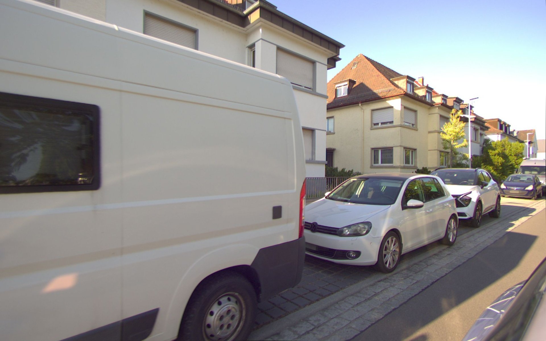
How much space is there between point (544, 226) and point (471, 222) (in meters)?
1.87

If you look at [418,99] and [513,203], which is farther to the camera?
[418,99]

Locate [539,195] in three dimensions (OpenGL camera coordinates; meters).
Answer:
(15.71, -1.60, -16.45)

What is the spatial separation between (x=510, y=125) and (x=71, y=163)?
66.3 metres

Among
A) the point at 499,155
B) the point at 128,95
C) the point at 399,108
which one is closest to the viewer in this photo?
the point at 128,95

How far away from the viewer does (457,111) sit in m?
27.2

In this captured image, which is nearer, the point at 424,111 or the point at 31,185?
the point at 31,185

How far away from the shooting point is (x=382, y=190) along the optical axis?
22.0ft

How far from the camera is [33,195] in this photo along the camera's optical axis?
4.72ft

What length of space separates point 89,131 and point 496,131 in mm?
54674

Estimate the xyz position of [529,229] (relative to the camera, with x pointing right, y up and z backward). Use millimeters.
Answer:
(6643, -1535, -7218)

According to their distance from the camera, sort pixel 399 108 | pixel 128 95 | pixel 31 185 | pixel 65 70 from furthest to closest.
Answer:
pixel 399 108, pixel 128 95, pixel 65 70, pixel 31 185

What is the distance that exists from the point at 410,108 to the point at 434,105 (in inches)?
143

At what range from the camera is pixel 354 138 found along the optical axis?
23948mm

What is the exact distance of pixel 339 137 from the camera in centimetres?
2507

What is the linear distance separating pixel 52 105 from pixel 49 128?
0.12 meters

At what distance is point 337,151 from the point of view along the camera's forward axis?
25233mm

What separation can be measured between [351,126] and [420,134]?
5.50 m

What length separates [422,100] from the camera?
74.4ft

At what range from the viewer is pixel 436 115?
78.7 feet

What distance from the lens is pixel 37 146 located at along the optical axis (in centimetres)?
150

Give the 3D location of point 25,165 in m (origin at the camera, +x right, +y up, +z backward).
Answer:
(-1.26, 0.01, -1.46)

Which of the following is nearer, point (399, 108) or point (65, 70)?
point (65, 70)
